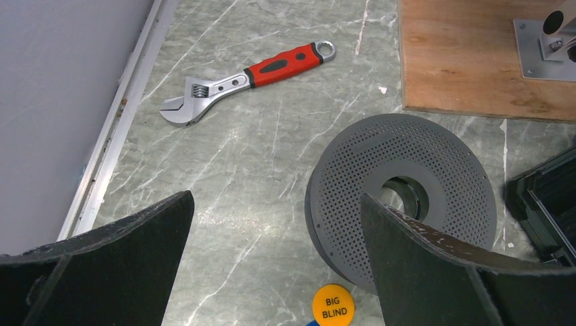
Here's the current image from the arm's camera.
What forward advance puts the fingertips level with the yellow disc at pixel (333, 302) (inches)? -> About 0.4 in.
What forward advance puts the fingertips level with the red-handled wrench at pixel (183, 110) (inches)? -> About 8.4 in.
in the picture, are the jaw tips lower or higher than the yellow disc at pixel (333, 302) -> In the picture, the jaw tips appear higher than the yellow disc at pixel (333, 302).
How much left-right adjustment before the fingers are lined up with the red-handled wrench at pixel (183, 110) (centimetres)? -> About 13.2 cm to the left, I think.
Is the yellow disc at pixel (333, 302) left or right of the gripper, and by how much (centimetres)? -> About 5.9 cm to the right, I think.
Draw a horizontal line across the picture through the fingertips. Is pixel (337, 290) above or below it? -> In the picture, pixel (337, 290) is below the fingertips.
